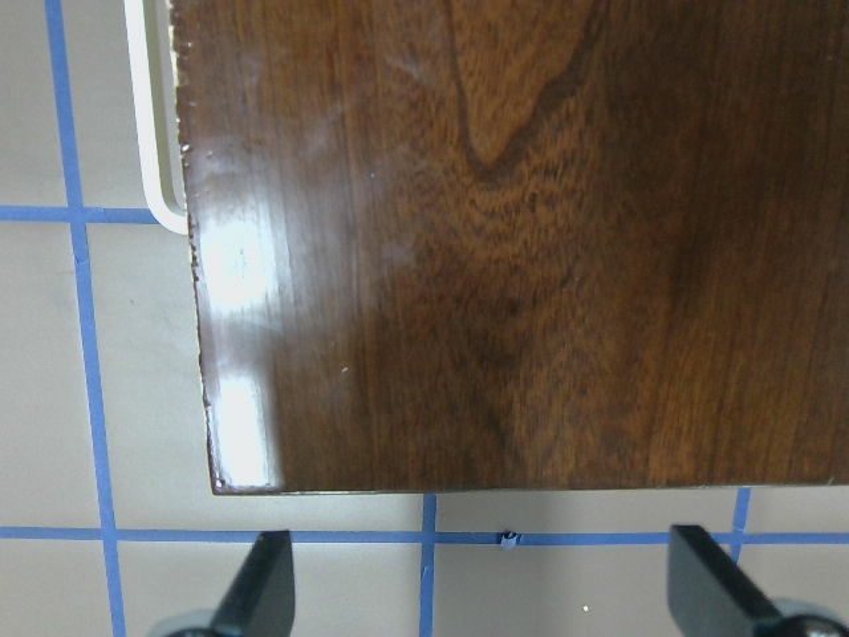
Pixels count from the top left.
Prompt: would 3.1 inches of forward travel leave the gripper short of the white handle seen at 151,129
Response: yes

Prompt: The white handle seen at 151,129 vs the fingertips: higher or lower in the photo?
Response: higher

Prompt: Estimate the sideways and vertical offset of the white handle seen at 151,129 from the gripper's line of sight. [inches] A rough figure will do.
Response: left by 5 inches and up by 5 inches

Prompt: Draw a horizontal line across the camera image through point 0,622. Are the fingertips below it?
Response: no

